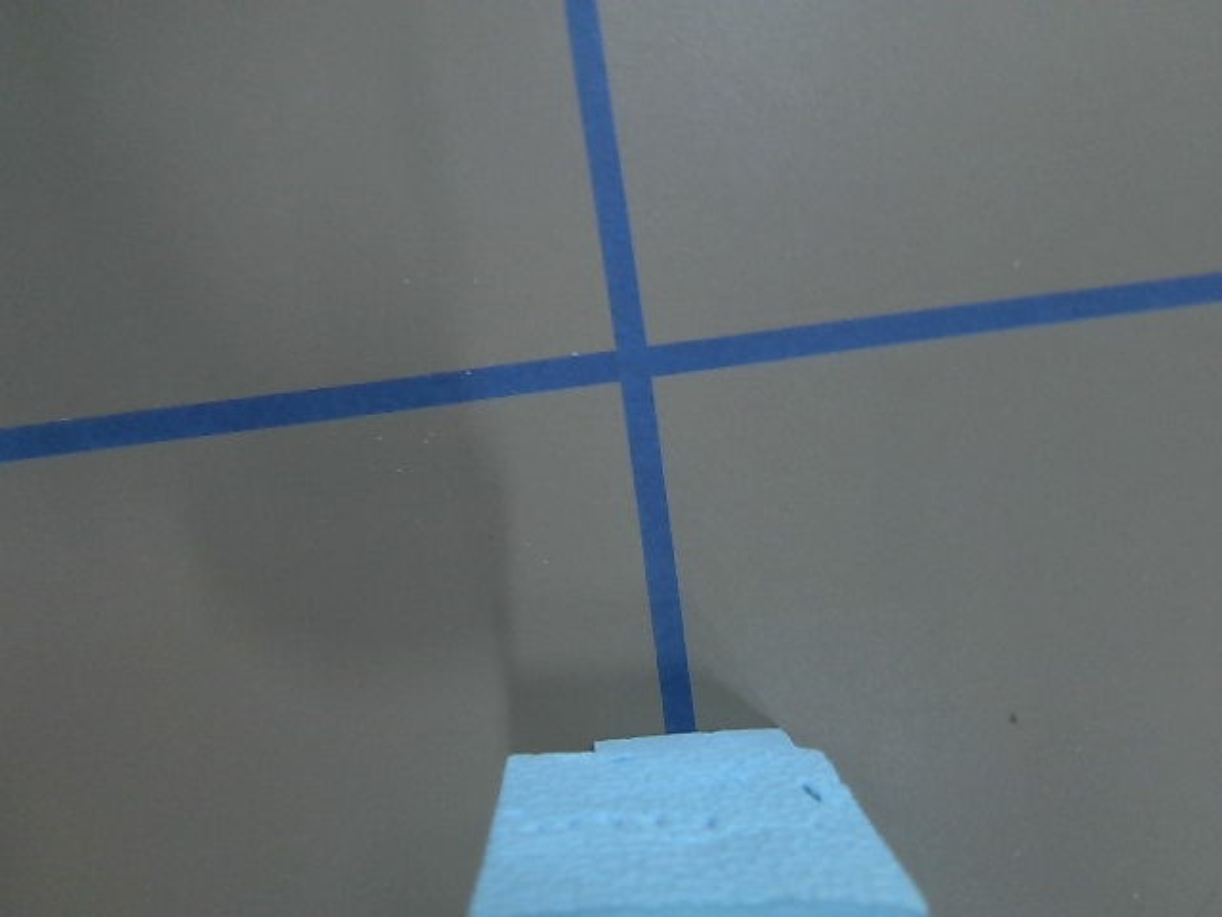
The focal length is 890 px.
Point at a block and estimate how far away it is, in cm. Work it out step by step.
Position in the image: (736, 822)
Edges: (493, 823), (869, 823)
Apparent size = 869 - 493 = 376 px
True size ≈ 8.1 cm
Depth = focal length × true size / apparent size = 890 × 8.1 / 376 = 19.2 cm
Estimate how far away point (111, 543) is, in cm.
26.2
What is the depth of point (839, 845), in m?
0.18
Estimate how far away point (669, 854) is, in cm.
17.9
